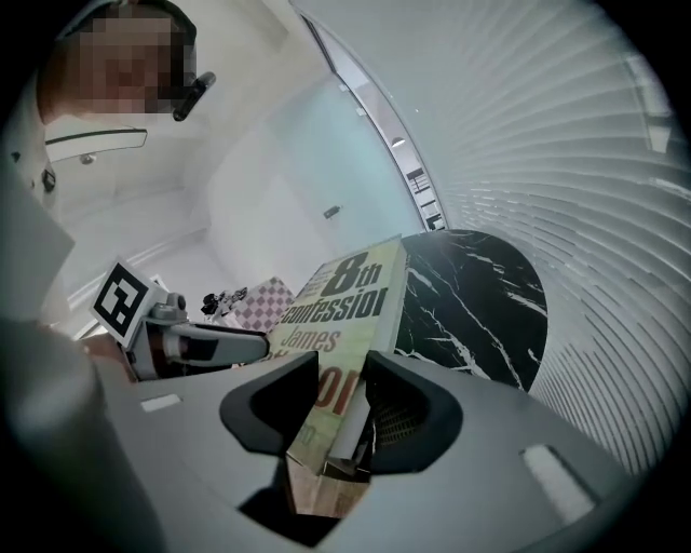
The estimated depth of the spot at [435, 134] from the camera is 0.4m.
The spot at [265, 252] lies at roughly 2.1m from the camera.
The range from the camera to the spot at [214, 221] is 2.0m.
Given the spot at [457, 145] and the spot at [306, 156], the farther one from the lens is the spot at [306, 156].
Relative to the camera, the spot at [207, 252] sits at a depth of 2.2m.
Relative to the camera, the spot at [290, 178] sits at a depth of 1.6m.
